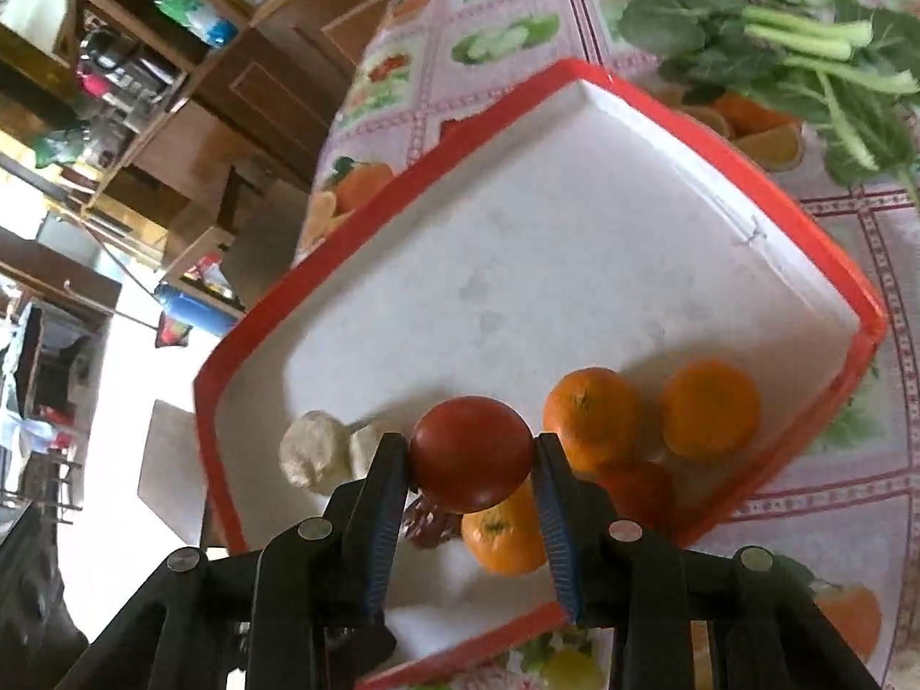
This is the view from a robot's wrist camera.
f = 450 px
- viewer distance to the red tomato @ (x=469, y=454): 4.1 in
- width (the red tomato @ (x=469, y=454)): 1.2 in
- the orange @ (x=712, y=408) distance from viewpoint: 4.8 in
